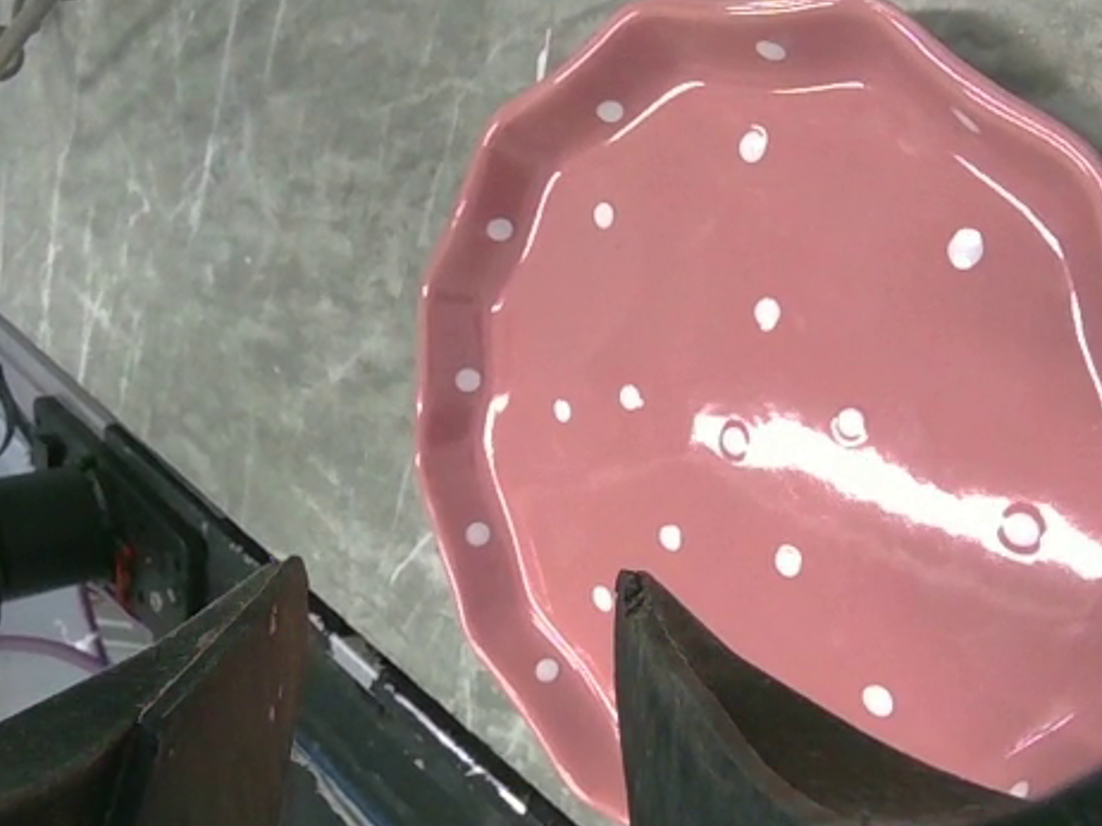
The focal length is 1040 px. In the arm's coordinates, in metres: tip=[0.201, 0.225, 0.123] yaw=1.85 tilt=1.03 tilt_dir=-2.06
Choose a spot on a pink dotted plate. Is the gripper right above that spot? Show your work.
Pink dotted plate: pixel (826, 366)
Going straight down, the gripper lands at: (849, 474)
Offset right in the picture ~ -0.007 m
Offset up in the picture ~ 0.022 m
Picture right, in the arm's axes = (cos(yaw), sin(yaw)) = (cos(1.85), sin(1.85)) = (-0.276, 0.961)
Picture up, in the arm's axes = (-sin(yaw), cos(yaw)) = (-0.961, -0.276)
Move = offset right * picture right + offset up * picture up = -0.007 * (-0.276, 0.961) + 0.022 * (-0.961, -0.276) = (-0.019, -0.013) m
New position = tip + move = (0.201, 0.225) + (-0.019, -0.013) = (0.182, 0.212) m
Distance to move = sqrt((-0.019)**2 + (-0.013)**2) = 0.023 m
Lined up (within 0.02 m)? 0.023 >= 0.02, so no
